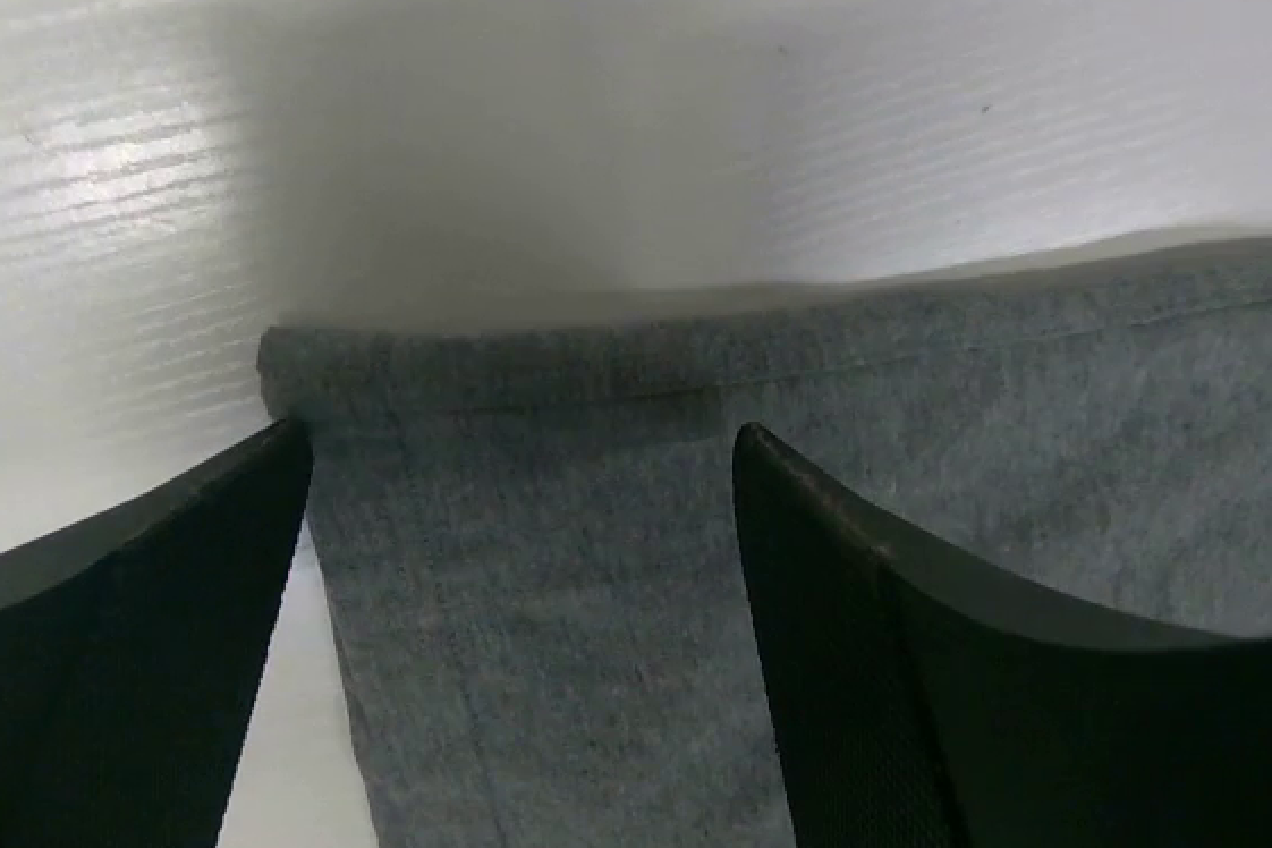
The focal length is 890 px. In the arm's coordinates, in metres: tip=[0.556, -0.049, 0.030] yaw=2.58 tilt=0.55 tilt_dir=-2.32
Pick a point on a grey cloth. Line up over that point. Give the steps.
Grey cloth: at (522, 493)
Where the gripper would land: (511, 412)
Gap right in the picture ~ 0.002 m
Gap up in the picture ~ -0.016 m
Picture right, in the arm's axes = (cos(yaw), sin(yaw)) = (cos(2.58), sin(2.58)) = (-0.846, 0.533)
Picture up, in the arm's axes = (-sin(yaw), cos(yaw)) = (-0.533, -0.846)
Move = gap right * picture right + gap up * picture up = 0.002 * (-0.846, 0.533) + (-0.016) * (-0.533, -0.846) = (0.007, 0.015) m
New position = tip + move = (0.556, -0.049) + (0.007, 0.015) = (0.563, -0.034) m
Distance to move = sqrt(0.007**2 + 0.015**2) = 0.017 m
Lined up to begin with (within 0.02 m)? 0.017 < 0.02, so yes
